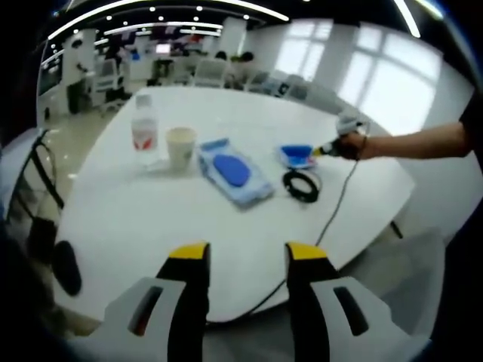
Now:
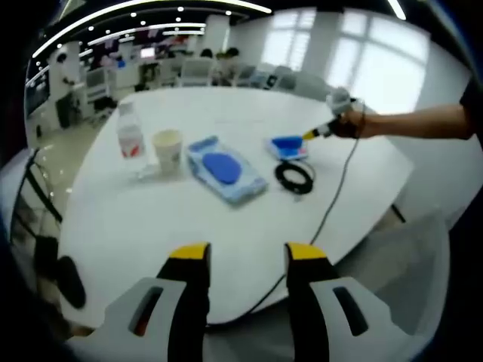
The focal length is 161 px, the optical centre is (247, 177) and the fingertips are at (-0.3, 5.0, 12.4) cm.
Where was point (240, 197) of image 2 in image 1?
[248, 200]
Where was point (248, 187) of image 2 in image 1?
[256, 191]
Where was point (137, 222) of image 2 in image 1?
[142, 215]
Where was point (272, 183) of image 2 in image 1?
[280, 190]
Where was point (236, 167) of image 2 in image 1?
[245, 170]
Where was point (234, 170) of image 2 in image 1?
[243, 173]
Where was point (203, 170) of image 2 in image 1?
[213, 170]
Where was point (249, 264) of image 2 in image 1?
[251, 266]
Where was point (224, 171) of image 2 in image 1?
[233, 173]
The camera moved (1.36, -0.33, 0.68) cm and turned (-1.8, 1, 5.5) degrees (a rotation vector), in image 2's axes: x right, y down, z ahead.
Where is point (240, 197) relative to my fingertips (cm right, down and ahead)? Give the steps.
In image 1: (248, 200)
Lens distortion: small
Without the rotation = (248, 200) rotated by (1.8, -1, -5.5) degrees = (247, 195)
Shift in x = 247 - 240 = 7 px, too small to triangulate
Depth ≈ 31.3 cm
Right of the camera = (x - centre x) × depth / focal length = (240 - 247) × 31.3 / 161 = -1.4 cm
Down from the camera = (y - centre y) × depth / focal length = (197 - 177) × 31.3 / 161 = 3.9 cm
From the fingertips = (right, down, depth) - fingertips = (-1.4, 3.9, 31.3) - (-0.3, 5.0, 12.4) = (-1.1, -1.1, 18.9) cm
If I closed now, would that point be between the fingertips? no
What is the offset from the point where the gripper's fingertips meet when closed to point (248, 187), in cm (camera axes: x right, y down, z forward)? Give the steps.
In image 1: (256, 191)
Lens distortion: small
Without the rotation = (256, 191) rotated by (1.8, -1, -5.5) degrees = (254, 185)
Shift in x = 254 - 248 = 6 px, too small to triangulate
Depth ≈ 33.2 cm
Right of the camera = (x - centre x) × depth / focal length = (248 - 247) × 33.2 / 161 = 0.2 cm
Down from the camera = (y - centre y) × depth / focal length = (187 - 177) × 33.2 / 161 = 2.1 cm
From the fingertips = (right, down, depth) - fingertips = (0.2, 2.1, 33.2) - (-0.3, 5.0, 12.4) = (0.5, -2.9, 20.8) cm
If I closed now, would that point be between the fingertips? no
